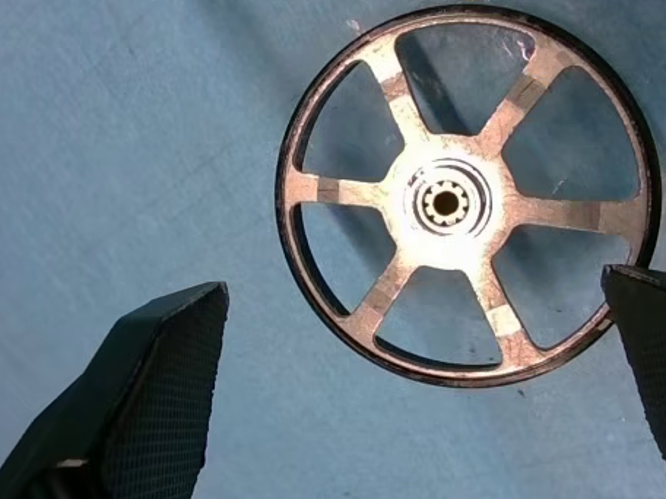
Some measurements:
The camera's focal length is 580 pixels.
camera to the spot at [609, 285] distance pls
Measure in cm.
10.2 centimetres
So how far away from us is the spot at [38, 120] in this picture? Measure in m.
0.221 metres
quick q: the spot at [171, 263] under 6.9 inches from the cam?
No
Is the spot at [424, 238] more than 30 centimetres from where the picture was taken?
No
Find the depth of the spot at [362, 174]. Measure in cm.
16.6 centimetres
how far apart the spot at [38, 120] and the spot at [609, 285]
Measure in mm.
208 millimetres
